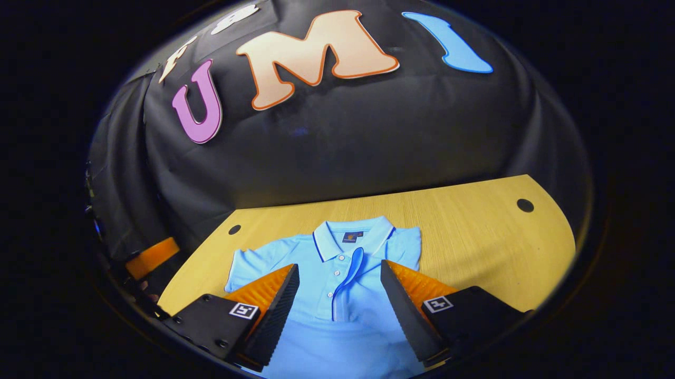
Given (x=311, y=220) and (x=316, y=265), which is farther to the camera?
(x=311, y=220)

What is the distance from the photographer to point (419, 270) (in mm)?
218

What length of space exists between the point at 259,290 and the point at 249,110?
41.7cm

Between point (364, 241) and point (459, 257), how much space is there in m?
0.177

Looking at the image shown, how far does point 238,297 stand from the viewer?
73 mm

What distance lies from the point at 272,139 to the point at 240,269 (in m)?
0.363

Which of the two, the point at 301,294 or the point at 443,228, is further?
the point at 443,228

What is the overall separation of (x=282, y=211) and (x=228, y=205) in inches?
10.34

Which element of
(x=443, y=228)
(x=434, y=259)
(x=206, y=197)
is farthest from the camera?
(x=206, y=197)

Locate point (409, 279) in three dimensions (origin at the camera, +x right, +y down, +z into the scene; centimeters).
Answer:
(5.2, 7.1, 10.1)

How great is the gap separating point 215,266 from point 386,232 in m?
0.452

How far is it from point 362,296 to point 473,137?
1.475ft

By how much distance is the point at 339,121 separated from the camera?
1.093 ft

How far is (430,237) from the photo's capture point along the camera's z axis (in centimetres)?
26.6

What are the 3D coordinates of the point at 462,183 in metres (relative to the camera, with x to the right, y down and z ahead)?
(0.344, -0.032, 0.373)

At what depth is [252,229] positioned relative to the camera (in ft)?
1.474

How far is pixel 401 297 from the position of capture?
0.273ft

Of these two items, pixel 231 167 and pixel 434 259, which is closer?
pixel 434 259

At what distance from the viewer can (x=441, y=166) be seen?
356 millimetres

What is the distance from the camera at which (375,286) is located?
0.693 ft

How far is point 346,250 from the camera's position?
0.304 metres

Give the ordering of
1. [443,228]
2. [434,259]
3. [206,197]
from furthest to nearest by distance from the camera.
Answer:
[206,197]
[443,228]
[434,259]

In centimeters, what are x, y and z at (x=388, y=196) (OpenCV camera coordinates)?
(13.0, 0.7, 42.2)
